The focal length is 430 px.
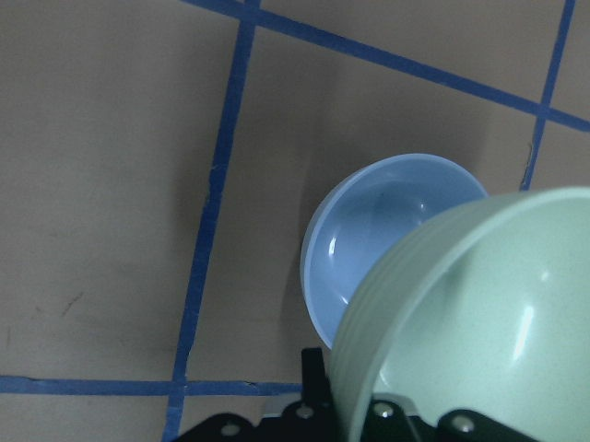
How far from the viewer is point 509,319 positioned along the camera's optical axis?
0.172 meters

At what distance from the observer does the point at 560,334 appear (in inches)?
6.71

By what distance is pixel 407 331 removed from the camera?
0.546 feet

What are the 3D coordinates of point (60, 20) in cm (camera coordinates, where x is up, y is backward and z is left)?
(10.6, -22.4, 12.6)

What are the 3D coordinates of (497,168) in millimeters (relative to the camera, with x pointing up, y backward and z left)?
(39, -327, -152)

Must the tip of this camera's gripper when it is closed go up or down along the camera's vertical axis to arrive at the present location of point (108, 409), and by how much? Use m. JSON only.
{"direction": "down", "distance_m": 0.060}

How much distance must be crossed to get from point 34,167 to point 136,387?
0.146m

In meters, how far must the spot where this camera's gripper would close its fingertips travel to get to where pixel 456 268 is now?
0.063

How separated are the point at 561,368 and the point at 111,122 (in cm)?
25.1

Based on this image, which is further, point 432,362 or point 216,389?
point 216,389

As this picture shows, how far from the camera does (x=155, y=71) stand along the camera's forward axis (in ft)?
0.795

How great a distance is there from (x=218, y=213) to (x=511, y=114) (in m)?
0.231

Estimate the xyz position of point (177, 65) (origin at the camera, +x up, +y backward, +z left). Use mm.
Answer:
(89, -245, 70)

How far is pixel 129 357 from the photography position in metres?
0.266

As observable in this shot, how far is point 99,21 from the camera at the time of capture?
0.753ft

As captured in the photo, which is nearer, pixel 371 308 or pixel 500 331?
pixel 371 308

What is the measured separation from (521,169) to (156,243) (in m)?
0.277

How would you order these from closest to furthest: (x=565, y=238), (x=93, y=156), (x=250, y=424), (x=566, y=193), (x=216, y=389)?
1. (x=250, y=424)
2. (x=566, y=193)
3. (x=565, y=238)
4. (x=93, y=156)
5. (x=216, y=389)

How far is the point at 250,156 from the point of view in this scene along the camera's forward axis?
0.874 ft

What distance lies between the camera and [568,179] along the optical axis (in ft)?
1.153

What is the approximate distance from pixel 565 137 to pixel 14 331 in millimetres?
412

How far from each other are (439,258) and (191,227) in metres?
0.180

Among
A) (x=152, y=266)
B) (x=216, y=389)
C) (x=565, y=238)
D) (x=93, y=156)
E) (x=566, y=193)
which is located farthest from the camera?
(x=216, y=389)

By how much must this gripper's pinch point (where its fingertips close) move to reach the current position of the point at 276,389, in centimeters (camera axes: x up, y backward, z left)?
(-6.1, -14.0, 2.8)

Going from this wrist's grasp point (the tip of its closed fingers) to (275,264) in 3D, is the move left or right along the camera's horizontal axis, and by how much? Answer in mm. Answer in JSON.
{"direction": "left", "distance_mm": 28}

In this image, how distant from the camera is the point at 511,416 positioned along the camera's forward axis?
0.174m
